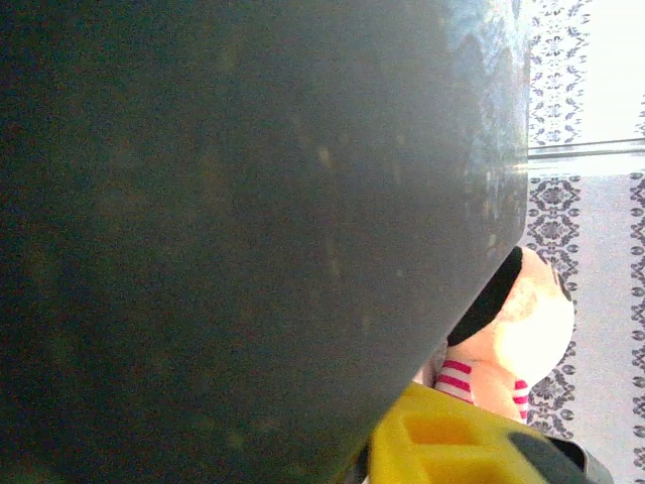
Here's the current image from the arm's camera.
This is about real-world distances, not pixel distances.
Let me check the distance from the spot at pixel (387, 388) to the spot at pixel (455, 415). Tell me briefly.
roughly 15 millimeters
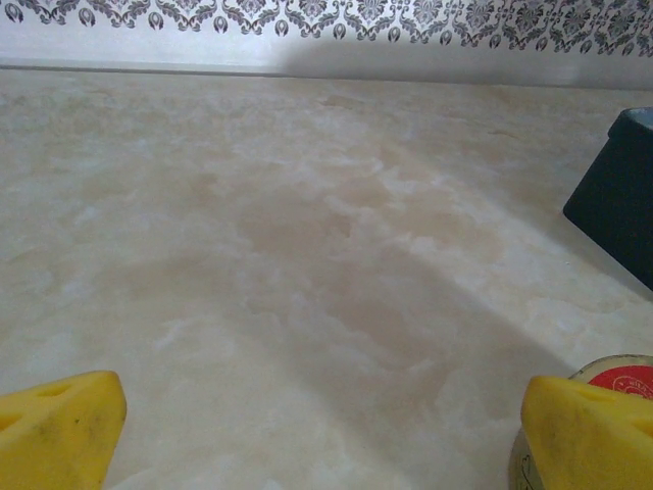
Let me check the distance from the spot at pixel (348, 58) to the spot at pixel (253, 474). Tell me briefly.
roughly 409 millimeters
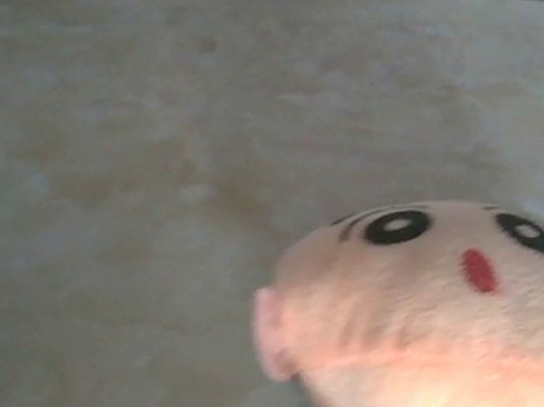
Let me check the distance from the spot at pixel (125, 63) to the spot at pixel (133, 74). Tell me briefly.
roughly 14 millimeters
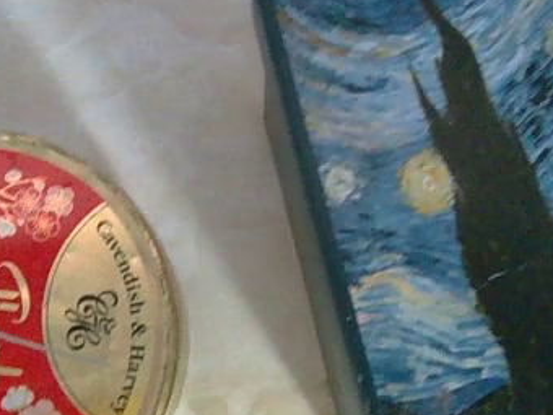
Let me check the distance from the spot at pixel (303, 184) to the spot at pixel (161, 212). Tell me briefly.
roughly 85 millimeters
